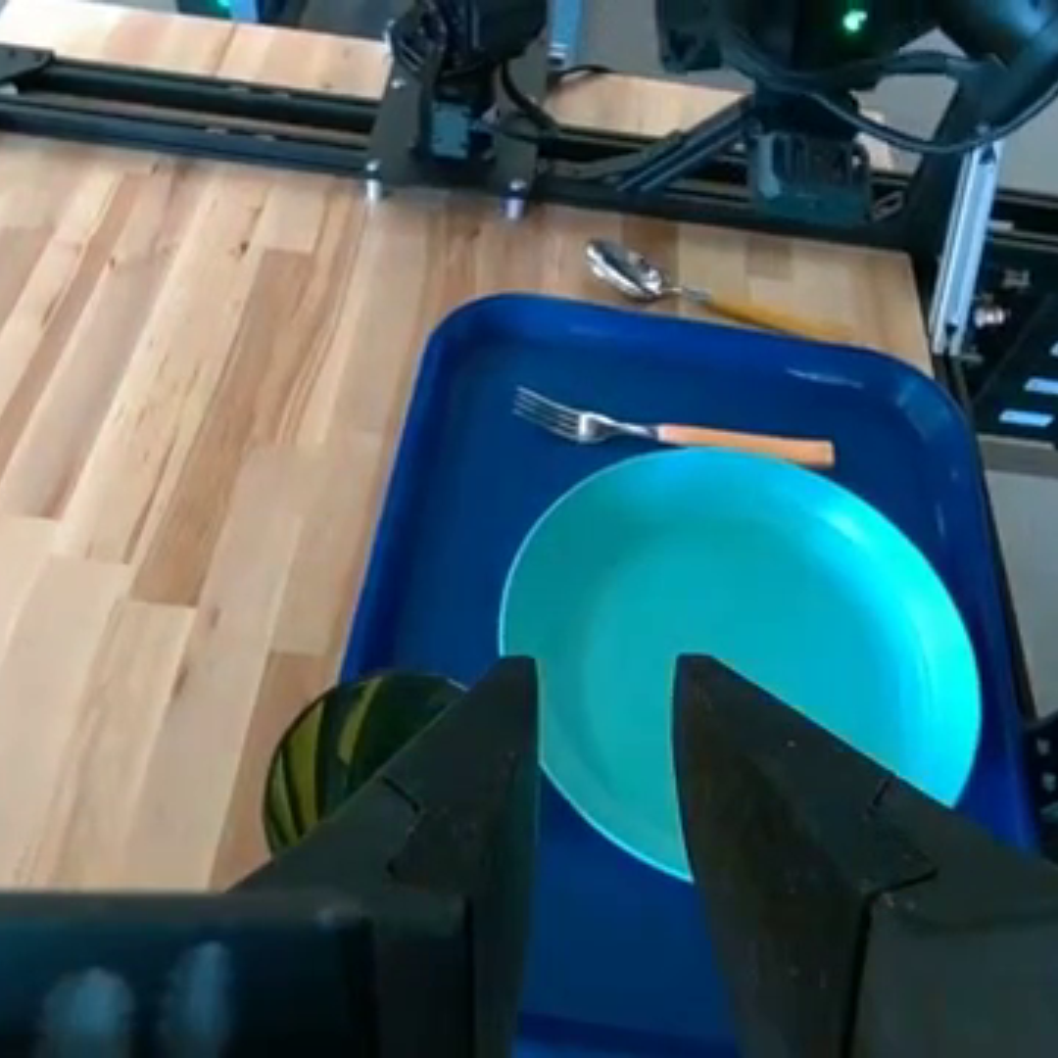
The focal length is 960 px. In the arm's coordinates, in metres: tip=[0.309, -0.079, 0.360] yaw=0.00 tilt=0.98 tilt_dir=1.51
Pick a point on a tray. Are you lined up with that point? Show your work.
Tray: at (624, 994)
Where the gripper would land if lowered vertically: below the image
Gap right in the image: about 0.066 m
Gap up in the image: about 0.036 m
Image right, in the arm's axes = (cos(yaw), sin(yaw)) = (cos(0.00), sin(0.00)) = (1.000, 0.000)
Image up, in the arm's axes = (-sin(yaw), cos(yaw)) = (0.000, 1.000)
Move = gap right * image right + gap up * image up = 0.066 * (1.000, 0.000) + 0.036 * (0.000, 1.000) = (0.066, 0.036) m
Goal = tip + move = (0.309, -0.079) + (0.066, 0.036) = (0.375, -0.043) m
Length of the move = sqrt(0.066^2 + 0.036^2) = 0.075 m
Lined up (within 0.02 m)? 0.075 >= 0.02, so no
